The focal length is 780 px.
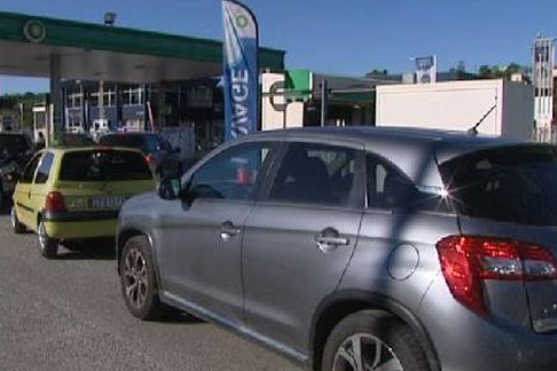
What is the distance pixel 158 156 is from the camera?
70.1ft

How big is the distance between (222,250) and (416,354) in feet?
6.37

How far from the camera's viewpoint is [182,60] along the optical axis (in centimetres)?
3405

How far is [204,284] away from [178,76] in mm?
41456

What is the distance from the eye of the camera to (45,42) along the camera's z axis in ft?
88.9

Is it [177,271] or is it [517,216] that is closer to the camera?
[517,216]

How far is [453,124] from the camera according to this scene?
15.3 meters

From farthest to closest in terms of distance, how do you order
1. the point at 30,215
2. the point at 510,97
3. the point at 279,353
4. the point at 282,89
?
1. the point at 282,89
2. the point at 510,97
3. the point at 30,215
4. the point at 279,353

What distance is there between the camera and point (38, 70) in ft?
130

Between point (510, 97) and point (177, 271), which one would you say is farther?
point (510, 97)

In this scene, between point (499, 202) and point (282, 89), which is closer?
point (499, 202)

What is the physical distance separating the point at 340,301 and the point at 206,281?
63.8 inches

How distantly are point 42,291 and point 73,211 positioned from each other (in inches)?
78.4

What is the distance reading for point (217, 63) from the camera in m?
36.2

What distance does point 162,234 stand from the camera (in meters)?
6.52

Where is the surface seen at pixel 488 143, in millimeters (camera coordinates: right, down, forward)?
(1194, -238, 4447)

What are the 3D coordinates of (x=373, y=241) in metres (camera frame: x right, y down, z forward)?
(0.52, 0.31, 4.31)

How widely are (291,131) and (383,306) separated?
1656 mm

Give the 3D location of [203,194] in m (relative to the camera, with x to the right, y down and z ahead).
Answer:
(-0.59, 0.07, 6.09)

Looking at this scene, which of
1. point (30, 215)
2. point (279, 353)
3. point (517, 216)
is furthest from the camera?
point (30, 215)

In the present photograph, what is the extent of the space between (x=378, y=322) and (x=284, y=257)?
2.91ft

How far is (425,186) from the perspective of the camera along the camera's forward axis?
166 inches

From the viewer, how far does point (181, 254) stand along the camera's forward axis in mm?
6204
